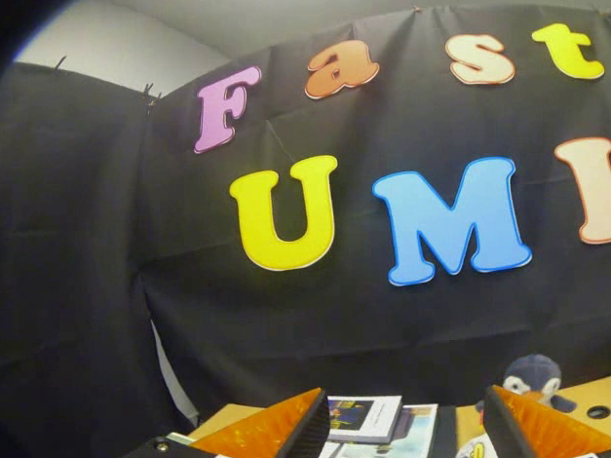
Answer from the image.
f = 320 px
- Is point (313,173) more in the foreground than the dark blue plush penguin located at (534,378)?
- No.
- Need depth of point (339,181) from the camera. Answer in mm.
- 819 millimeters.
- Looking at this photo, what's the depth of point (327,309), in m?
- 0.789 meters.
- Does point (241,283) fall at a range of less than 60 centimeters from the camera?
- No.
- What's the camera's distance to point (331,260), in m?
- 0.797 meters.
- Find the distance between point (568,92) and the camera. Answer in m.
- 0.550 meters.
